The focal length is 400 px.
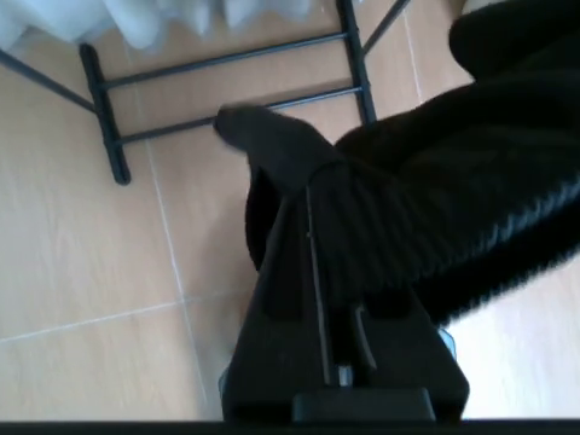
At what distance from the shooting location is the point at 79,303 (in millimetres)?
1169

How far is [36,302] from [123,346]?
28.2 centimetres

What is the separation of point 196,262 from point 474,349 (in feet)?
3.061

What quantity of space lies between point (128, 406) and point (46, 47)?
3.568 feet

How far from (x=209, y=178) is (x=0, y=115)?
0.622 m

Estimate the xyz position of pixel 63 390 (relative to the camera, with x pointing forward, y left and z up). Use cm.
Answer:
(117.3, 67.8, -51.9)

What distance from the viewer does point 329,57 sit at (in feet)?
3.947

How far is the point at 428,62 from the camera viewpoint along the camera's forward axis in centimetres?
123.5

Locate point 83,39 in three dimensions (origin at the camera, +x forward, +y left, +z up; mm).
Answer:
(1112, 583, 505)

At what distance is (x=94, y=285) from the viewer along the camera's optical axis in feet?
3.844

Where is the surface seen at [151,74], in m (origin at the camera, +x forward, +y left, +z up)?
(1.149, 0.403, 0.418)

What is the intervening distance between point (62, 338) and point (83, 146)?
57.4 cm

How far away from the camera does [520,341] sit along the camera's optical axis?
1.289m

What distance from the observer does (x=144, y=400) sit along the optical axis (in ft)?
3.926

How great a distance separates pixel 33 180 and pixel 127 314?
47.8cm

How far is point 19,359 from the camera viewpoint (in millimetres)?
1158

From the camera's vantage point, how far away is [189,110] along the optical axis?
1.172 m

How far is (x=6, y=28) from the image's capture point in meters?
1.022

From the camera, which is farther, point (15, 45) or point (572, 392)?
point (572, 392)
